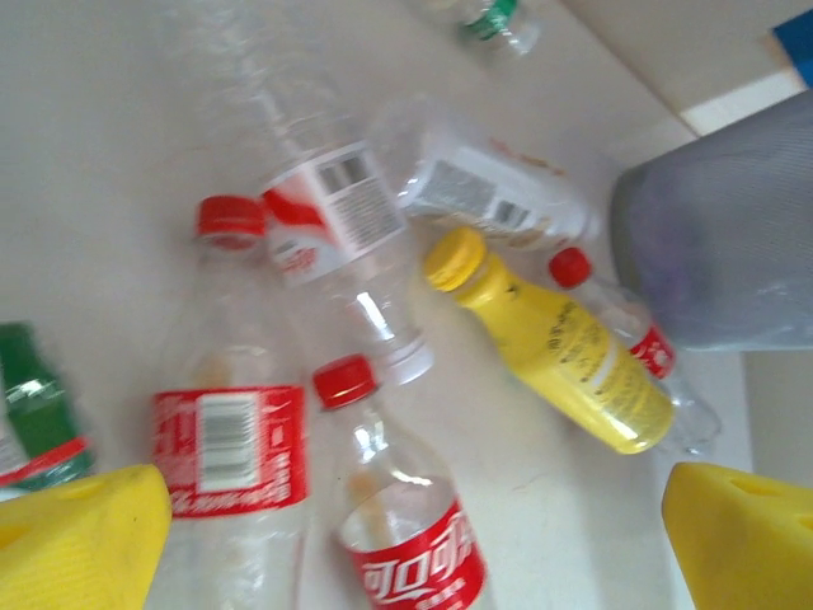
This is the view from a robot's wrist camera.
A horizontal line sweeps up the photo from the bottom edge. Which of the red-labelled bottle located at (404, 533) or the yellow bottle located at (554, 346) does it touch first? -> The red-labelled bottle.
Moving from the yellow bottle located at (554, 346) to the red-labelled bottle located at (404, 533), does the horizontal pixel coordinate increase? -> No.
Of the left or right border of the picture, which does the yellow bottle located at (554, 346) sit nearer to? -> Right.
